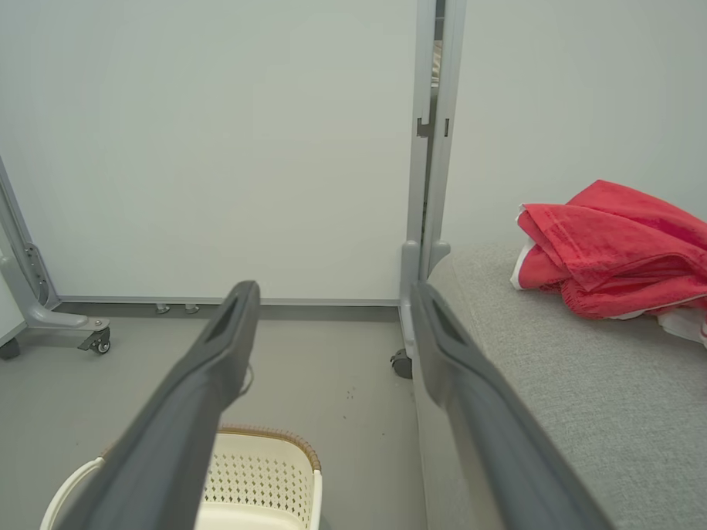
I want to know how far the surface at x=89, y=433 is from the camera. Measure in cm.
=> 67.6 cm
I want to know how far the surface at x=265, y=212 is from the camera. Measure in cm.
=> 86.2 cm
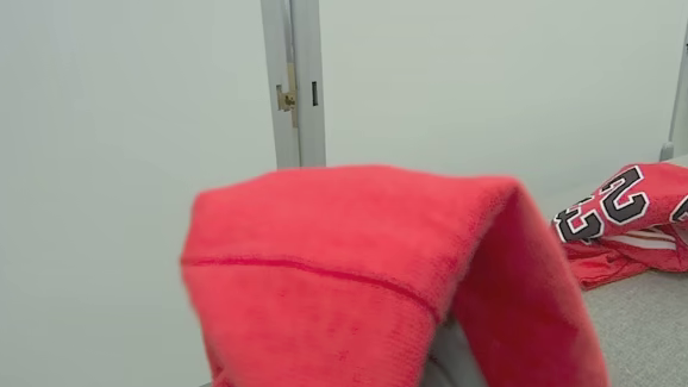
I want to know how far the surface at x=581, y=168 is from the camera. Measure in cm.
=> 121.3 cm
I want to know how far the surface at x=55, y=226 is from the camera. Measure in cm.
=> 69.5 cm
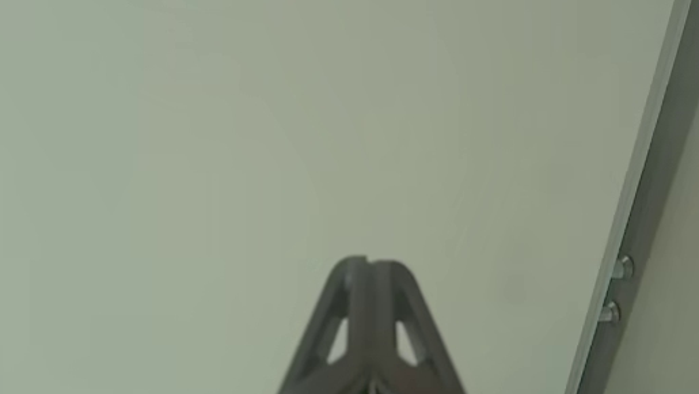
I want to know how far the surface at x=61, y=45 is from the camera. Measure in cm.
=> 72.8 cm
I want to know how far the surface at x=494, y=23 is from the camera. Measure in cm.
=> 75.2 cm
